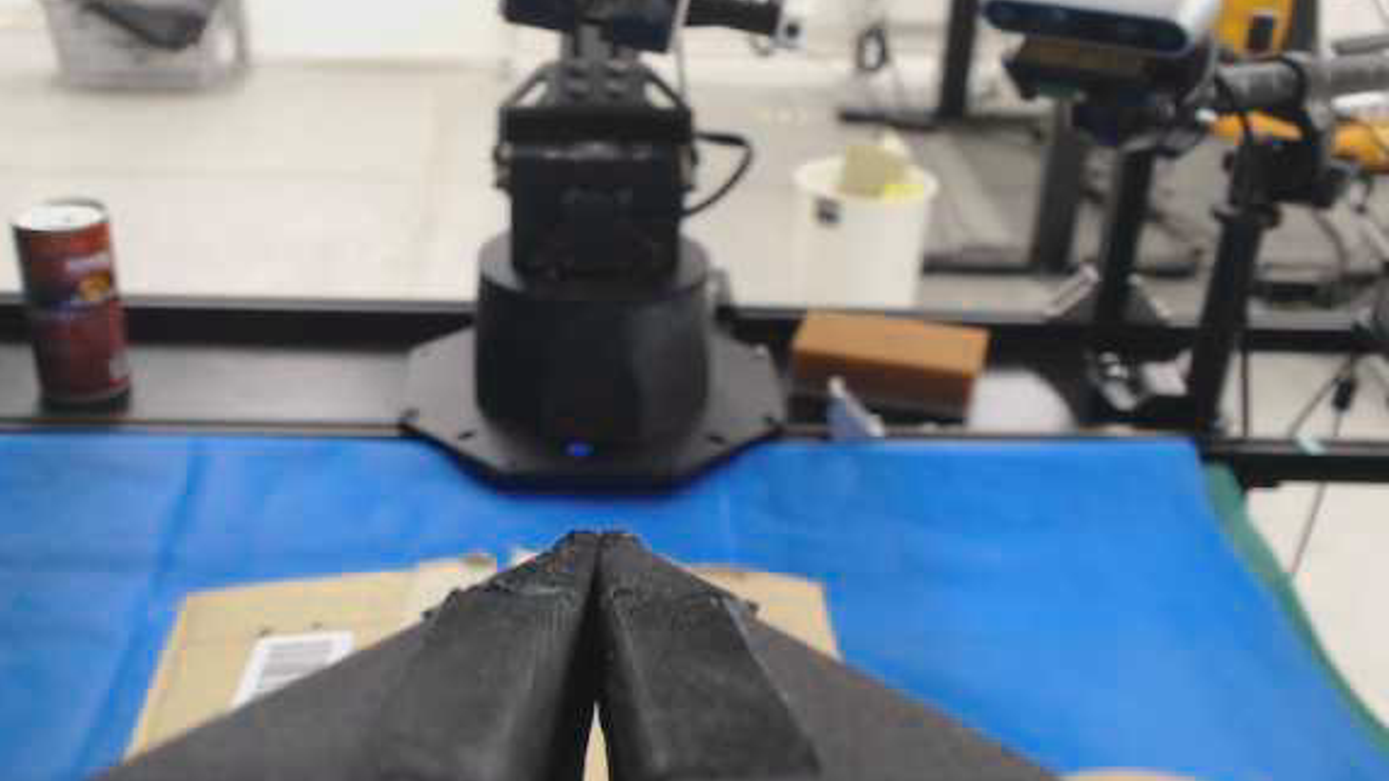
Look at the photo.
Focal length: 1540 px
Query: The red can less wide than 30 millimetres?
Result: no
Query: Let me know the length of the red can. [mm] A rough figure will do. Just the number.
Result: 113
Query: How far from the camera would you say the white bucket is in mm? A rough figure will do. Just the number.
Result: 2526
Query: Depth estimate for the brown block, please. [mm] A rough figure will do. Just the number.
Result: 844
